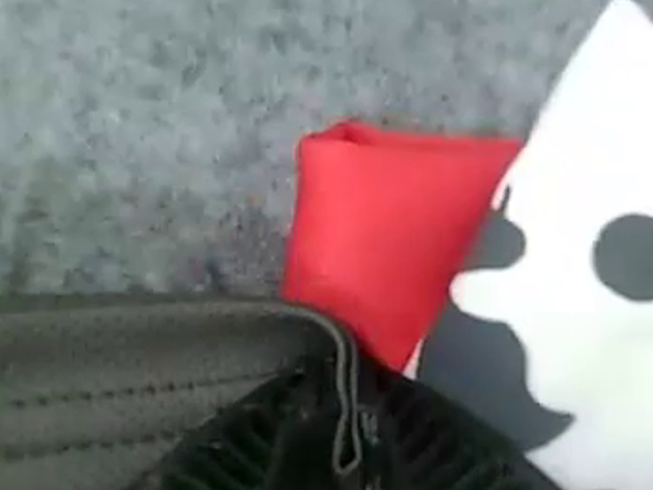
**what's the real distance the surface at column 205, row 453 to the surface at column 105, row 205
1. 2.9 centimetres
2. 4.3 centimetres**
2

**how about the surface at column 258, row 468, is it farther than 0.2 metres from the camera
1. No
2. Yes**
1

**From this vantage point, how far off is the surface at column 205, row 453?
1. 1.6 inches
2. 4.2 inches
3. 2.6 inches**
2

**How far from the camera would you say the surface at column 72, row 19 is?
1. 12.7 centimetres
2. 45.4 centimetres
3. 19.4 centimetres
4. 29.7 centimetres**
1

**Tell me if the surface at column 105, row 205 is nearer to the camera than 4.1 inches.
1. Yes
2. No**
2

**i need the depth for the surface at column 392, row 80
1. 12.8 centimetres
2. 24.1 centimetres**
1

